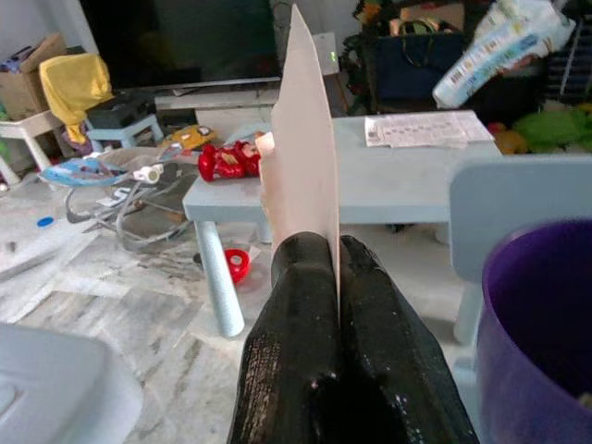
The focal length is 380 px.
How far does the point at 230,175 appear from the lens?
0.876 metres

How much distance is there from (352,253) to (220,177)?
0.835 meters

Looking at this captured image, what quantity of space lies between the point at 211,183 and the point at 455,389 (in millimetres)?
874

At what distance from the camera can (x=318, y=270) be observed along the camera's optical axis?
0.238 feet

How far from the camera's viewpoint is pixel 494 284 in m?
0.428

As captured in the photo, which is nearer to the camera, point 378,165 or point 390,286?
point 390,286

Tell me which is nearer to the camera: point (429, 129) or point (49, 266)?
point (429, 129)

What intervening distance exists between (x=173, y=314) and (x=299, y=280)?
120.6 cm

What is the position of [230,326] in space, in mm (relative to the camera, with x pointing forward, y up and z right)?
(1062, -299, -193)

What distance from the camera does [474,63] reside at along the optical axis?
1189 mm

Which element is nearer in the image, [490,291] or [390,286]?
[390,286]

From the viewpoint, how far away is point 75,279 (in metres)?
1.359

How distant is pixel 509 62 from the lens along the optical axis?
116.5 cm

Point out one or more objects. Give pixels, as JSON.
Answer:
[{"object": "thin paper card", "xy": [302, 139]}]

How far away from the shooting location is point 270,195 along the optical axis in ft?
0.503

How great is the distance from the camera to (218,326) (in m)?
1.062

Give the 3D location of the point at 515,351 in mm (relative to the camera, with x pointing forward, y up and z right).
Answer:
(318, -110, 184)

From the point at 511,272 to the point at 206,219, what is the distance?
0.619 metres
